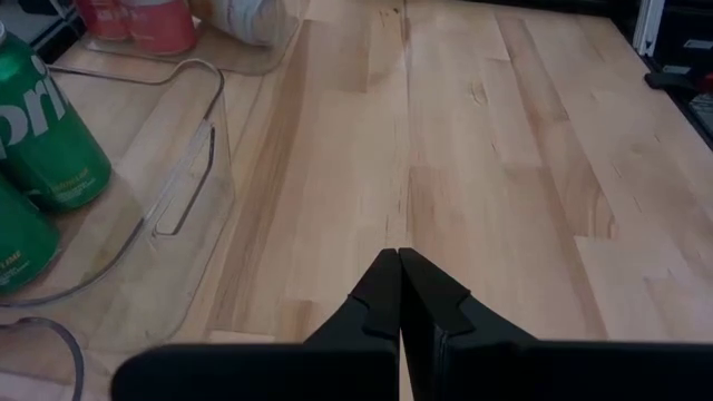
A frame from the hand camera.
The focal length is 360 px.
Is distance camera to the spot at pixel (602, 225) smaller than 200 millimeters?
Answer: no
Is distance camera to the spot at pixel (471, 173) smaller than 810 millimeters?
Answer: yes
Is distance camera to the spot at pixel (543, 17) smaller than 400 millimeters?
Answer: no
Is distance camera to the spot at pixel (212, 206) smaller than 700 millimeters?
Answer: yes
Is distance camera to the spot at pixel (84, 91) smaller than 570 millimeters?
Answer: yes
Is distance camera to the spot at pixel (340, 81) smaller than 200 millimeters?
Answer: no
